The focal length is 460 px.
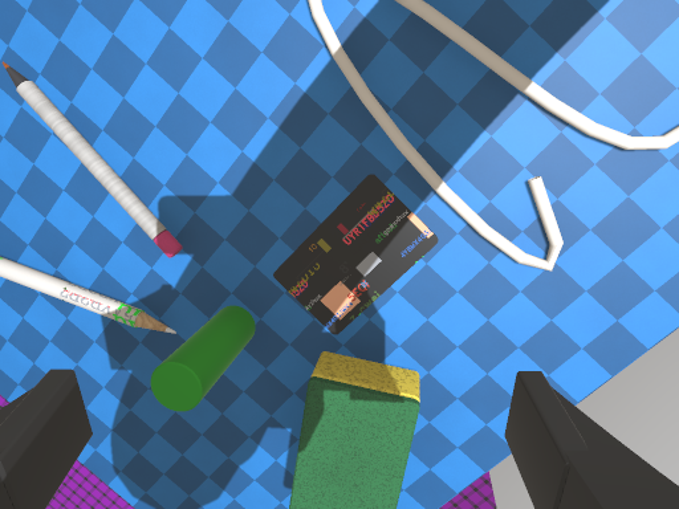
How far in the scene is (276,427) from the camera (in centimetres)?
30.6

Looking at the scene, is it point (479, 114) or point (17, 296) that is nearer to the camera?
point (479, 114)

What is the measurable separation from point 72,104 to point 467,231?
9.47 inches

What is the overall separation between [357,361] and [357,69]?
0.541 ft

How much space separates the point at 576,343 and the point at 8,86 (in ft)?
1.19

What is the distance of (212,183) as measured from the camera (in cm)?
27.2

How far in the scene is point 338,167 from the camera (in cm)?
25.7

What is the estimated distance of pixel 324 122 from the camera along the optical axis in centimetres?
25.3

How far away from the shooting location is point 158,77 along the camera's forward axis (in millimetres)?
261

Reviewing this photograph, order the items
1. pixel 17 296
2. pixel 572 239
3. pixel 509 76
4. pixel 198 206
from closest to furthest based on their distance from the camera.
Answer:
pixel 509 76
pixel 572 239
pixel 198 206
pixel 17 296

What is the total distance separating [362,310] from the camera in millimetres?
275

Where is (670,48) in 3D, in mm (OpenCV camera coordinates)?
(156, -97, 219)

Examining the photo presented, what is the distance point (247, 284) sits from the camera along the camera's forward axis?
284mm

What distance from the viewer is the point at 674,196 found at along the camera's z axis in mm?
234

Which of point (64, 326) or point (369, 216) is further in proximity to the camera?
point (64, 326)

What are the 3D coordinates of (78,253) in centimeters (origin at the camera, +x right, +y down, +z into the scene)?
(-16.7, 0.0, 29.8)

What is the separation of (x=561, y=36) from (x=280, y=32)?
0.461ft
